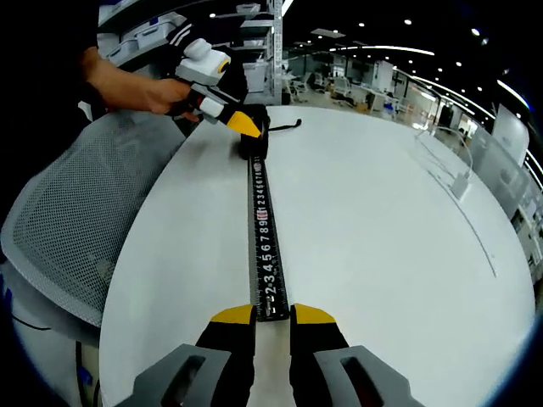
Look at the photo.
1. I want to know how far the spot at column 235, row 193 is from the case at column 254, row 145. Report lengths in mm. Roughly is fine. Tell me briefly.
Just about 95 mm.
2. I want to know how far the blade at column 263, row 246 is from the spot at column 394, row 253. Report lengths in mm. Roughly is fine. Tell me briefly.
Just about 144 mm.
3. I want to know how far the spot at column 212, row 142 is from the spot at column 187, row 228. Report lengths in mm. Roughly is fine. Tell me briefly.
Just about 232 mm.
4. I want to know how far the spot at column 276, row 217 is from the spot at column 284, row 236. Report lengths in mm. Roughly is fine. Tell me briefly.
Just about 27 mm.
5. camera to the blade at column 263, row 246 distance pls
Report lengths in mm. Roughly is fine. Tell me briefly.
Maybe 157 mm.
6. Tell me the distance from the camera to the case at column 254, row 145. Report lengths in mm. Roughly is fine. Tell me briefly.
Estimated at 268 mm.
7. How far is the spot at column 187, row 228 from me, looking through this camera, in mm? Roughly is fine. Tell me briefly.
Approximately 187 mm.
8. Less than 100 mm between the lens and the spot at column 276, row 217? Answer yes or no.
No
